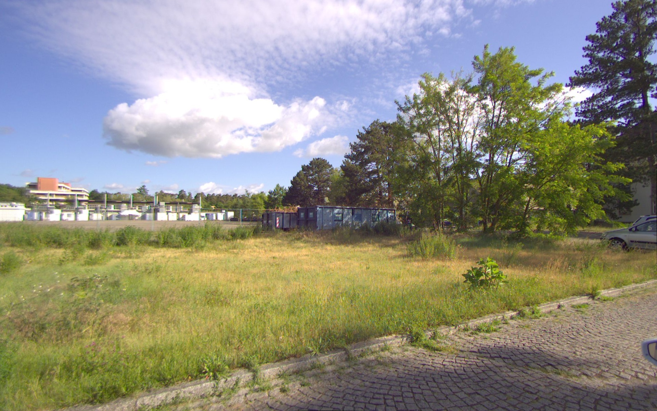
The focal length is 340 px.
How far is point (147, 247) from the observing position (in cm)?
1329

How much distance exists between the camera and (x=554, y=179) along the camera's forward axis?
17.7 metres

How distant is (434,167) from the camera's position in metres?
22.3

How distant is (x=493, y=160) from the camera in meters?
16.7

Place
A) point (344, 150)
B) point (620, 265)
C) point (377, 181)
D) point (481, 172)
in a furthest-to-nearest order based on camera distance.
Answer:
point (344, 150)
point (377, 181)
point (481, 172)
point (620, 265)

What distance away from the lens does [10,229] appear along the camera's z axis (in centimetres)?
1409

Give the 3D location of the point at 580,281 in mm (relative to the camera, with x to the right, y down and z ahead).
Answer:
(5409, 1529, 7293)

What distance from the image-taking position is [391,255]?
38.5ft

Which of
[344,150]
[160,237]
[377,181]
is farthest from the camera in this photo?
[344,150]

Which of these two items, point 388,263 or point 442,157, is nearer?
point 388,263

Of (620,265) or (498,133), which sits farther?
(498,133)

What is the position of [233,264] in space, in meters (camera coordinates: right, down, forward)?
(-2.76, 1.54, 9.60)

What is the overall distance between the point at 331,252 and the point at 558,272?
22.7ft

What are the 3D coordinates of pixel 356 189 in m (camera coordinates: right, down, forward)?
(4.25, -3.02, 57.40)

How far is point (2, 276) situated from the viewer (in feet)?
21.8

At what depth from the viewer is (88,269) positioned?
8347 millimetres

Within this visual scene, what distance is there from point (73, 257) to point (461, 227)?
17.1 m

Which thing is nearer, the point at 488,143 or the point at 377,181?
the point at 488,143

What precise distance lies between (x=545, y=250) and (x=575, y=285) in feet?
21.9

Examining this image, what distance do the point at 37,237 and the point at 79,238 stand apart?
1.91 m

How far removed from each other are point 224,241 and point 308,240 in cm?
381

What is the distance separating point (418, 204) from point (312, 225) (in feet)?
20.0

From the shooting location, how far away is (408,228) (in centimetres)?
2010
